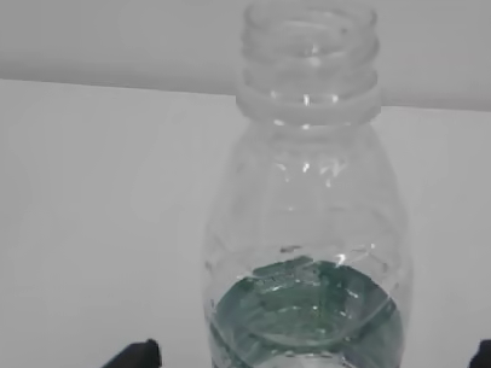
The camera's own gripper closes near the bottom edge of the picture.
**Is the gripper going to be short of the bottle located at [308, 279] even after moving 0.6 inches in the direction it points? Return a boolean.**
true

